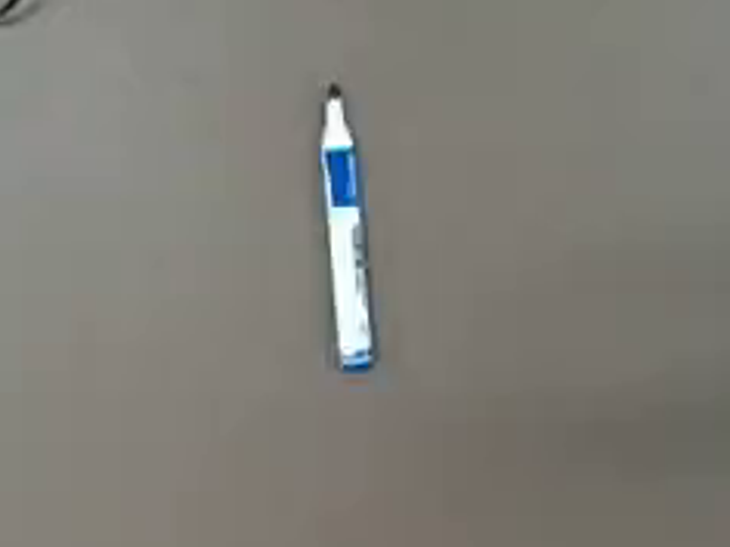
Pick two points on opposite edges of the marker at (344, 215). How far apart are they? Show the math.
Physical span ≈ 13.6 cm
Endpoints: (334, 84), (356, 368)
Span in pixels = √((356 − 334)² + (368 − 84)²) = 285 px
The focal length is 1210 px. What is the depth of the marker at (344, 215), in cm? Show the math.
Depth = focal length × physical span ÷ span in pixels = 1210 × 13.6 ÷ 285 = 57.7 cm
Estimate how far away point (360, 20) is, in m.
0.572
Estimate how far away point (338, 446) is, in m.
0.596
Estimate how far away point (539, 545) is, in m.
0.596
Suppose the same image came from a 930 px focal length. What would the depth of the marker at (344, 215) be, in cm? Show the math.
Depth = focal length × physical span ÷ span in pixels = 930 × 13.6 ÷ 285 = 44.4 cm
